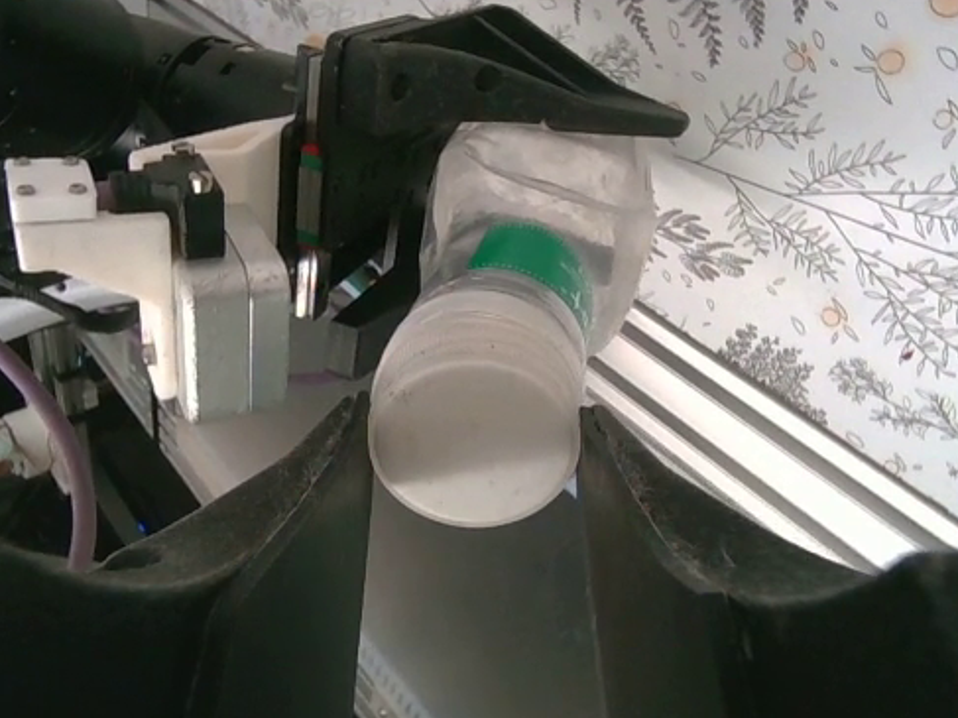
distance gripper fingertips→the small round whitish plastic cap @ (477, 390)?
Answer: ~0.016 m.
